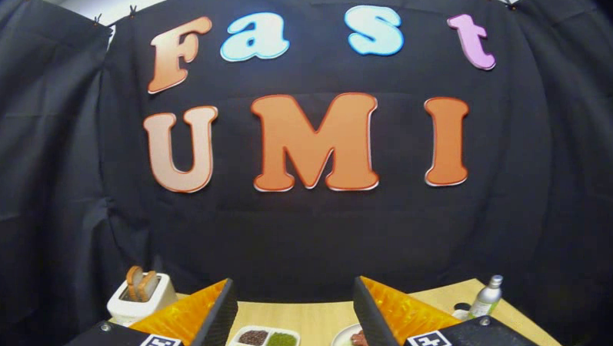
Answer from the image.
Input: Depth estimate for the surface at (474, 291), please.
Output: 23.6 in
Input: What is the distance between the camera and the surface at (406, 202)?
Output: 27.6 in
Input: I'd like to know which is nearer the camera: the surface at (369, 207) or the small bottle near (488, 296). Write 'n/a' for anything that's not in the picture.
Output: the small bottle near (488, 296)
